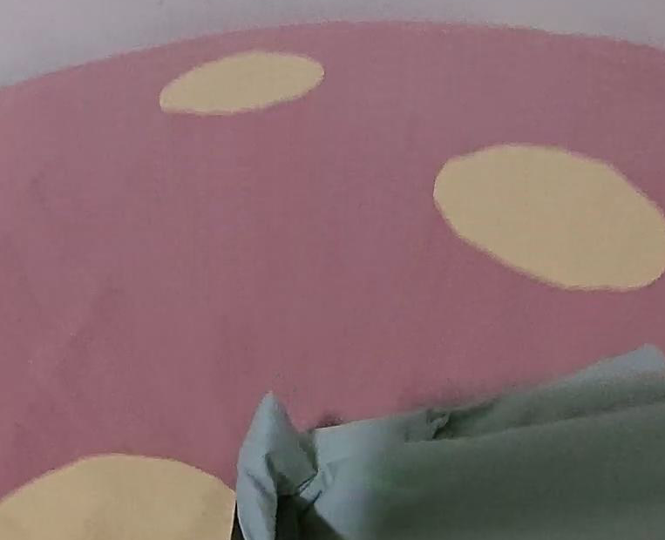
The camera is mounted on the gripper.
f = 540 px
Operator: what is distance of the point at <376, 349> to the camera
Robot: About 15.8 cm
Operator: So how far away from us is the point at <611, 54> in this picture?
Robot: About 35.9 cm
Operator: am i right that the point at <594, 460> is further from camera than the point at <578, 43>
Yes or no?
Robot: No
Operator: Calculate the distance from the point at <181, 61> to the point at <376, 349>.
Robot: About 32.1 cm
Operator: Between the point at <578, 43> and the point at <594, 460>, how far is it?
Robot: About 37.2 cm
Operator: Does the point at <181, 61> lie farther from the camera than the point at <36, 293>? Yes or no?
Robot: Yes
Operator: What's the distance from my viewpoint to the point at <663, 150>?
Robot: About 24.6 cm
